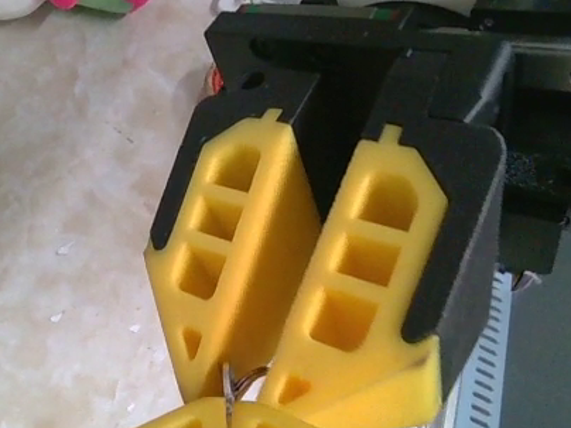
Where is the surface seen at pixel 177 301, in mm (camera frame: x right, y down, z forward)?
(-22, 18, 113)

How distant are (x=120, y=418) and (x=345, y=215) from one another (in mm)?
311

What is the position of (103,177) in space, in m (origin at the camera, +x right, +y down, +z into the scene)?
(-0.146, -0.030, 0.435)

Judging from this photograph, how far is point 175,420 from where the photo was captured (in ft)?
0.27

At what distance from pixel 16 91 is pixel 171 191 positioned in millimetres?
386

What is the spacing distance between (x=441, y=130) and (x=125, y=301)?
33.4 cm

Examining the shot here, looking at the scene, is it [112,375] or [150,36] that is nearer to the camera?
[112,375]

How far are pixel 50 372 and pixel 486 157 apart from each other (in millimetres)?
337

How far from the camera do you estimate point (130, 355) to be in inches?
14.89

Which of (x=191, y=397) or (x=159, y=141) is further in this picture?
(x=159, y=141)

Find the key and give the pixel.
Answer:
[231,403]

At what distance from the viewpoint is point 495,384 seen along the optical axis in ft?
1.58

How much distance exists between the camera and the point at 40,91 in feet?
1.47

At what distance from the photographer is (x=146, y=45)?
515 mm

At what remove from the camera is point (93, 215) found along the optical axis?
41.6cm

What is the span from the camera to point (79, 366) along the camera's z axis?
36.1 cm

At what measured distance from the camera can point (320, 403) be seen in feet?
0.31

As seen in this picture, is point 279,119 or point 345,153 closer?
point 279,119
